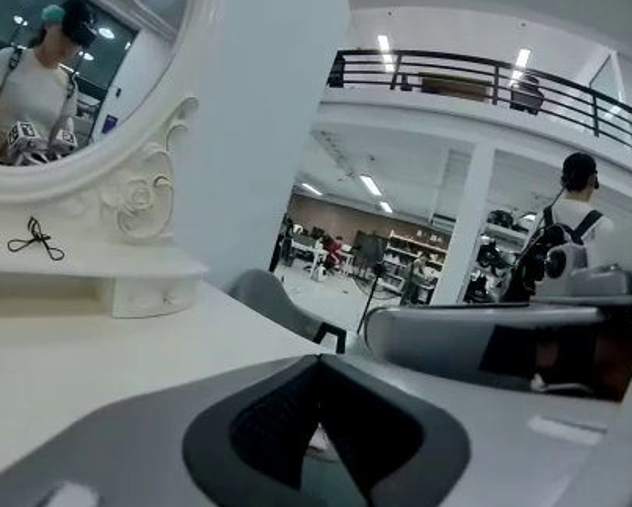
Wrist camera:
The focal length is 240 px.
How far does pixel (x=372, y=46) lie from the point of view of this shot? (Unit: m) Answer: 3.086m.
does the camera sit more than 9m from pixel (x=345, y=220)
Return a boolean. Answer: False
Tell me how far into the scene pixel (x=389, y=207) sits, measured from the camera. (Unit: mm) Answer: 4755mm.
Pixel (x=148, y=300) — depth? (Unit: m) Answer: 0.345m.
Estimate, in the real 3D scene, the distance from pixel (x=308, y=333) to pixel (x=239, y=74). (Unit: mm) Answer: 942mm.
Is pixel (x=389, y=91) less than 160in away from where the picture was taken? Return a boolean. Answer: True
